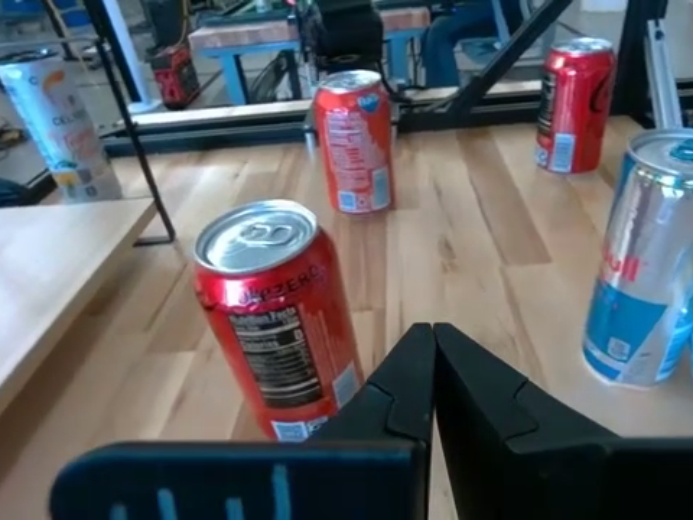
1. Work out which of the spot at pixel column 477, row 234 and the spot at pixel column 520, row 35 is closer to the camera.
spot at pixel column 477, row 234
2. What's the range from the camera to the spot at pixel column 318, row 74, in mm?
577
3. Looking at this photo, would you say the spot at pixel column 296, row 48 is nearer to the camera than the spot at pixel column 6, row 158?
yes
4. Tell me how far into the scene the spot at pixel column 501, row 214 sits, measured from the camera. I need it in mm.
425
5. Report the depth value at the spot at pixel column 58, row 468. I need it in mm.
274
